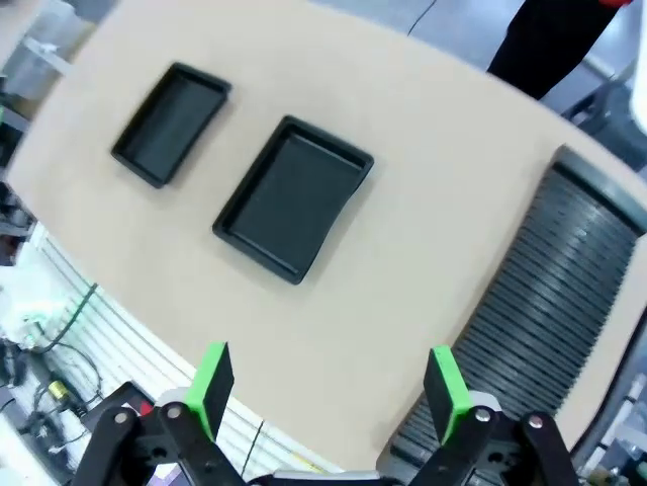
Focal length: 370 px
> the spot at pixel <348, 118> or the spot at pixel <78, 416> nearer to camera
the spot at pixel <348, 118>
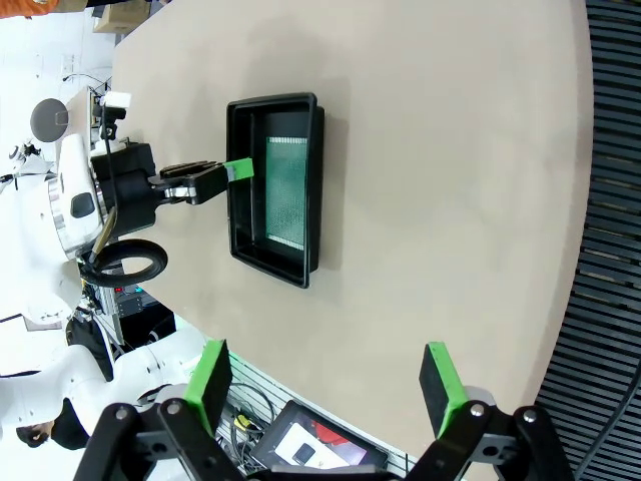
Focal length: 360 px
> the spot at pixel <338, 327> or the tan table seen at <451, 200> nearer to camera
the tan table seen at <451, 200>
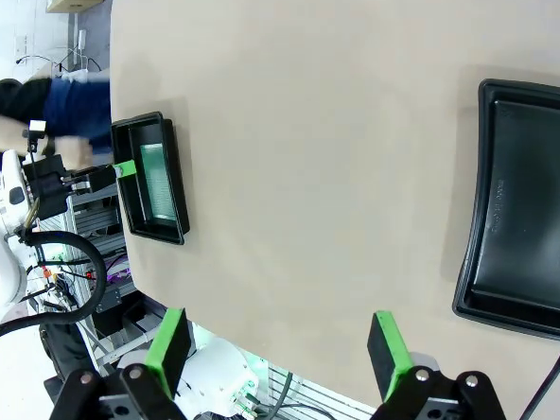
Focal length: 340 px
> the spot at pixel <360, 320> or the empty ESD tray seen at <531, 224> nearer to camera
the empty ESD tray seen at <531, 224>
